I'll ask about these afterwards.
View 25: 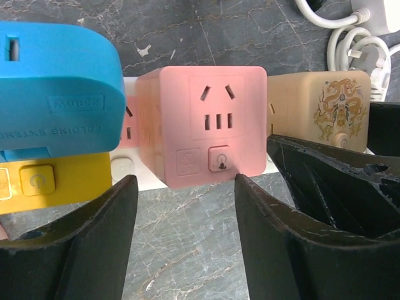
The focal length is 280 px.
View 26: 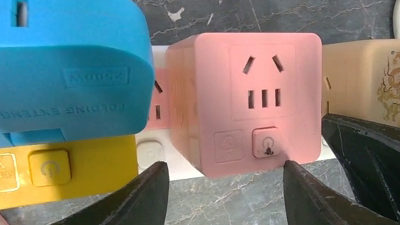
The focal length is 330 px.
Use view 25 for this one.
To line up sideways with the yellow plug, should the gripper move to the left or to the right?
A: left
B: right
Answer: A
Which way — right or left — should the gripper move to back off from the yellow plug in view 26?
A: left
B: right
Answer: B
